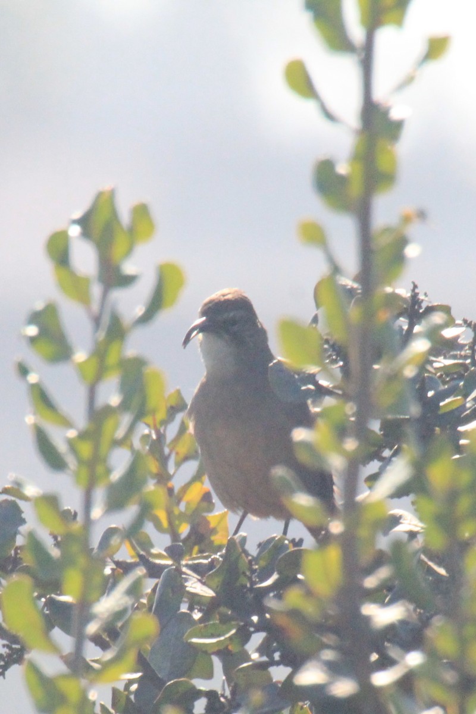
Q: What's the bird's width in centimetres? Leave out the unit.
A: 8.0
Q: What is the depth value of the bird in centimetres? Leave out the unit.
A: 93.9
